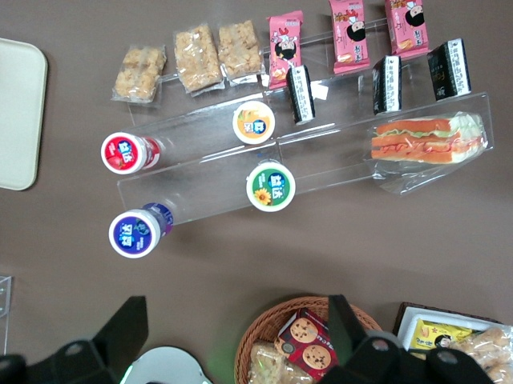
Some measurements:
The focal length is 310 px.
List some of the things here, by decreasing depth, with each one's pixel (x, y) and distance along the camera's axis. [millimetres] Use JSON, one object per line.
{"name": "white tray", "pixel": [411, 315], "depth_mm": 580}
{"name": "yellow snack package", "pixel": [427, 335], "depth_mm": 572}
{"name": "brown wicker basket", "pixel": [267, 326], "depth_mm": 570}
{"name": "clear plastic tray", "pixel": [188, 128], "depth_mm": 563}
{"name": "white tray", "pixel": [23, 68], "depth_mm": 553}
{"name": "red cookie box", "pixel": [304, 340], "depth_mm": 521}
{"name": "pink snack package", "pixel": [349, 42], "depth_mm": 481}
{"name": "pink snack package", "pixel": [409, 37], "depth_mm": 481}
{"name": "pink snack package", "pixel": [284, 30], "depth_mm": 480}
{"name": "black wrapped snack", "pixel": [297, 78], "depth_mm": 414}
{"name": "black wrapped snack", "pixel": [448, 66], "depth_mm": 414}
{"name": "black wrapped snack", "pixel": [387, 73], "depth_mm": 413}
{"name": "white lid container", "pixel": [122, 153], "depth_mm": 402}
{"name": "white lid container", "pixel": [253, 122], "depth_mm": 397}
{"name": "white lid container", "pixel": [134, 234], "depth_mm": 351}
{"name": "white lid container", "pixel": [270, 187], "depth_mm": 343}
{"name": "wrapped sandwich", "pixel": [458, 138], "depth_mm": 315}

